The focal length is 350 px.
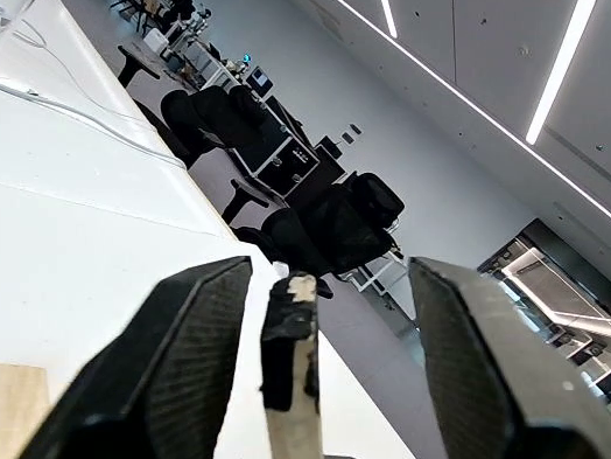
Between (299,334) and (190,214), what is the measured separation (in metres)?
0.619

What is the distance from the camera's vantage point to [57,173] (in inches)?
17.67

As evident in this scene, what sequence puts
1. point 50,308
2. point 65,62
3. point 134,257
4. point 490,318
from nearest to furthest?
1. point 490,318
2. point 50,308
3. point 134,257
4. point 65,62

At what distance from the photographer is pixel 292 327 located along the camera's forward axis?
0.069 metres

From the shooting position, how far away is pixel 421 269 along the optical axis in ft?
0.273

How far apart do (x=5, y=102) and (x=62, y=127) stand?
72 mm

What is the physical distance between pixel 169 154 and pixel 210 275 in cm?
78.8

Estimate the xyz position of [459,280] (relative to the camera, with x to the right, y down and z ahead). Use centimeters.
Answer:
(3.2, 1.1, 7.0)

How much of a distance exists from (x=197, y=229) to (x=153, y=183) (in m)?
0.109

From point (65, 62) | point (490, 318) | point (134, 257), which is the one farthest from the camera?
point (65, 62)

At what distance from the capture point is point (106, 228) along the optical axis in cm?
43.8

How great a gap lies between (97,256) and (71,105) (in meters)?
0.363

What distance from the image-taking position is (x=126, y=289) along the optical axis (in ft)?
1.251

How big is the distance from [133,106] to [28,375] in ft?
2.524

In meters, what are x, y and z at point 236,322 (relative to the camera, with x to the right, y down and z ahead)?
(-0.017, 0.023, 0.087)

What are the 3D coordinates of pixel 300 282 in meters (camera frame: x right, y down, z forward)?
(-0.001, 0.013, 0.089)

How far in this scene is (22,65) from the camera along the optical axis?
1.935 ft

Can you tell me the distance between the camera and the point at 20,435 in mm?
200

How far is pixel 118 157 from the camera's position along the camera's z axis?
60.5 centimetres

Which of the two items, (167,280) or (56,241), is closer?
(167,280)

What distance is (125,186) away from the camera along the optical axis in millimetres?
549

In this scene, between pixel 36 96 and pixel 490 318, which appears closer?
pixel 490 318

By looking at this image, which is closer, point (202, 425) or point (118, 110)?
point (202, 425)
